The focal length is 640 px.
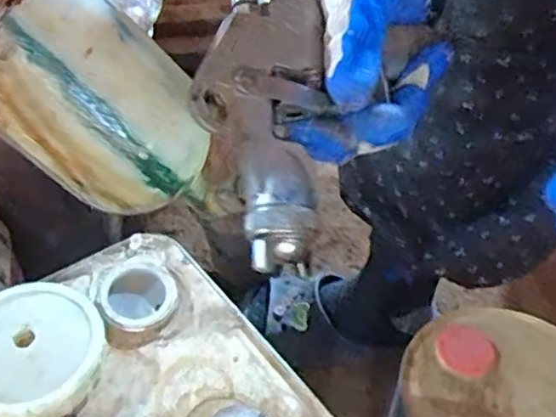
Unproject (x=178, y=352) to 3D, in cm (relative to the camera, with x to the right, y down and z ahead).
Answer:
(-6.2, 8.6, 39.3)

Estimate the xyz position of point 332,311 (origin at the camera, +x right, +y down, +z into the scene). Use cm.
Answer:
(5.8, 11.4, 75.7)

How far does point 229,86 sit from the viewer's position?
256 mm

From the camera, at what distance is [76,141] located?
0.831 ft

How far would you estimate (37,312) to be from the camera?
15.00 inches

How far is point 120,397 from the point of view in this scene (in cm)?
36.9

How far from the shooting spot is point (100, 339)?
0.379 m

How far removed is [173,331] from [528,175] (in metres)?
0.371

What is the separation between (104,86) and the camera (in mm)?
247

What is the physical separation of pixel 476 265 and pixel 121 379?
357 millimetres

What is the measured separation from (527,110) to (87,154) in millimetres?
395

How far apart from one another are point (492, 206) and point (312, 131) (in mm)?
376

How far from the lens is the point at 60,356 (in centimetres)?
36.3

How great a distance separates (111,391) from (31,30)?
0.221 metres

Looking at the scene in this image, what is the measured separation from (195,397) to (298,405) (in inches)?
2.27

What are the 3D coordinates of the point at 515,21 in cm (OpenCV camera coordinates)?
(17.0, -13.7, 47.2)

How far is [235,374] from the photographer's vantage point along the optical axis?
0.386m

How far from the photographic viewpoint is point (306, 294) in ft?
2.494
